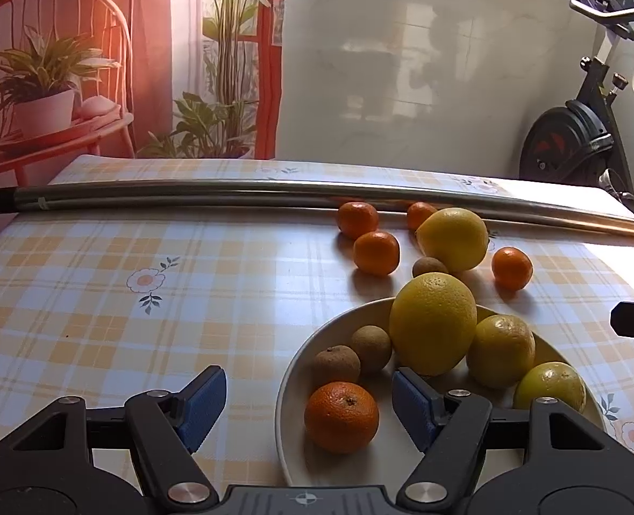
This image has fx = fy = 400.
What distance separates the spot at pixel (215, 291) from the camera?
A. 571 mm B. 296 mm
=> B.
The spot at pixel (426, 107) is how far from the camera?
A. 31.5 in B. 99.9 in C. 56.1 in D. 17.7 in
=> C.
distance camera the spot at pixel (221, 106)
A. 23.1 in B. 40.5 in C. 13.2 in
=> B.
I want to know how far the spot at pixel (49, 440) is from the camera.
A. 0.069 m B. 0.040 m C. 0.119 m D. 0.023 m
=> A.
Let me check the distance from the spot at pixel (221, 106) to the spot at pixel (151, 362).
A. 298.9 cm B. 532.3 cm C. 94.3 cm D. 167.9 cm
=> C.
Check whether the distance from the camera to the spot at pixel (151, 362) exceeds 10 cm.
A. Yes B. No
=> A.
